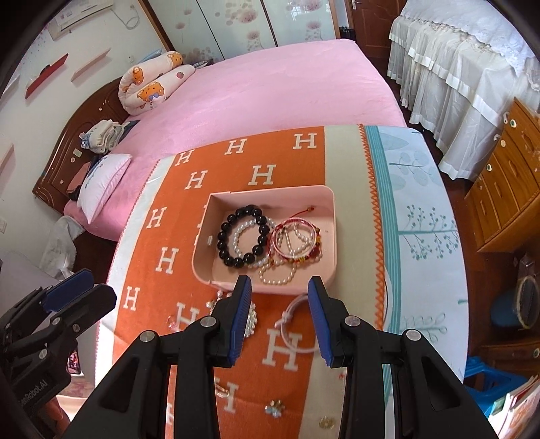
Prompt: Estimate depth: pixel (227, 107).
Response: 800 millimeters

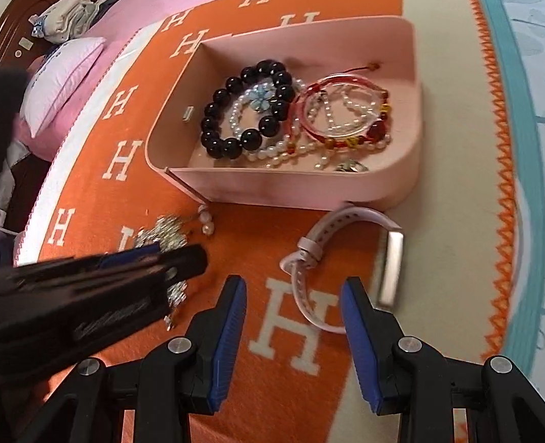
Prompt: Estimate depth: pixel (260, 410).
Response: 156 millimeters

